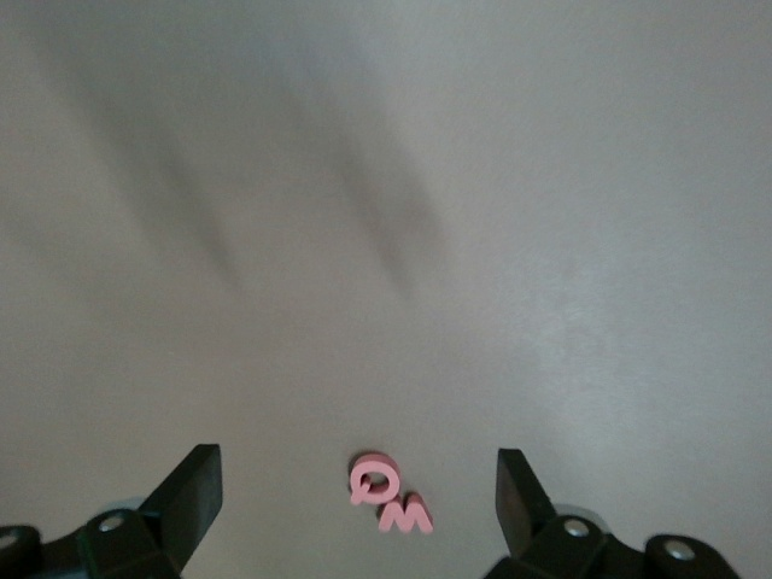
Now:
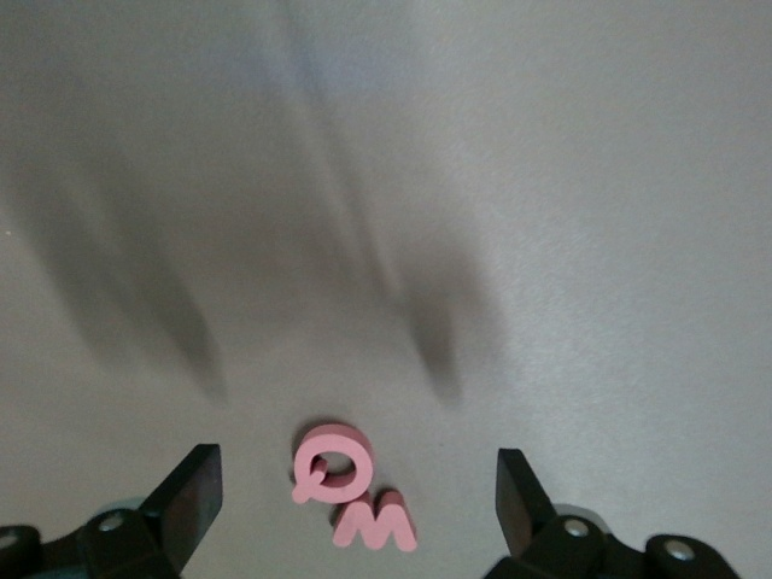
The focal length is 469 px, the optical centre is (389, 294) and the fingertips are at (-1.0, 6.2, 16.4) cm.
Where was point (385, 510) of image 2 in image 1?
[410, 507]
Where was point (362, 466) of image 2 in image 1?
[392, 479]
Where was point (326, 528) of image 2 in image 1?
[373, 520]
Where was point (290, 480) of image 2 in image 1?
[348, 490]
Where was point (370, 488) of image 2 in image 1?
[399, 493]
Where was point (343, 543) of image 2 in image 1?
[385, 529]
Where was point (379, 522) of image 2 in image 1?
[407, 515]
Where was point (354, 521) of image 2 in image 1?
[391, 514]
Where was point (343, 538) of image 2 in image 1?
[385, 526]
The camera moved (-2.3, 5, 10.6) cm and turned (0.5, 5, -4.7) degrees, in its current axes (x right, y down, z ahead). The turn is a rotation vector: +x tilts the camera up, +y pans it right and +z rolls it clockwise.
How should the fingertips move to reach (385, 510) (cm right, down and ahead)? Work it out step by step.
Match in image 1: (410, 507)
Lens distortion: small
Corrected for the turn = (410, 507) rotated by (-0.5, -5, 4.7) degrees = (351, 512)
Shift in x = 351 - 385 = -34 px
Pixels from centre = 351 - 389 = -38 px
Depth = (focal length · move right - pixels from centre · move ahead) / shift = (469 · (-2.3) - (-38) · 10.6) / (-34) = (-1078.7 - (-402.8)) / (-34) = -675.9 / (-34) = 19.9 cm
Right of the camera = (x - centre x) · depth / focal length = (385 - 389) · 19.9 / 469 = -0.2 cm
Down from the camera = (y - centre y) · depth / focal length = (510 - 294) · 19.9 / 469 = 9.2 cm
From the fingertips = (right, down, depth) - fingertips = (-0.2, 9.2, 19.9) - (-1.0, 6.2, 16.4) = (0.8, 3.0, 3.5) cm
If I closed now, would that point be between the fingertips? no
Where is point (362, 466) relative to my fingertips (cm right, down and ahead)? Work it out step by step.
Match in image 1: (392, 479)
Lens distortion: small
Corrected for the turn = (392, 479) rotated by (-0.5, -5, 4.7) degrees = (335, 483)
Shift in x = 335 - 362 = -27 px
Pixels from centre = 335 - 389 = -54 px
Depth = (focal length · move right - pixels from centre · move ahead) / shift = (469 · (-2.3) - (-54) · 10.6) / (-27) = (-1078.7 - (-572.4)) / (-27) = -506.3 / (-27) = 18.8 cm
Right of the camera = (x - centre x) · depth / focal length = (362 - 389) · 18.8 / 469 = -1.1 cm
Down from the camera = (y - centre y) · depth / focal length = (466 - 294) · 18.8 / 469 = 6.9 cm
From the fingertips = (right, down, depth) - fingertips = (-1.1, 6.9, 18.8) - (-1.0, 6.2, 16.4) = (-0.1, 0.7, 2.4) cm
If I closed now, would that point be between the fingertips? no
